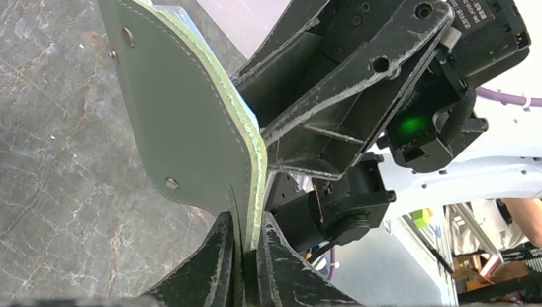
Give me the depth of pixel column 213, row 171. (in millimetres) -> 155 mm.
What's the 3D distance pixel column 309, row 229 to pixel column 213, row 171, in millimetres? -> 361 mm.
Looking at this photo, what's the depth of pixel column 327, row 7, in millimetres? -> 220 mm.
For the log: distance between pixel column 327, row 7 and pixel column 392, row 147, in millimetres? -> 160 mm.
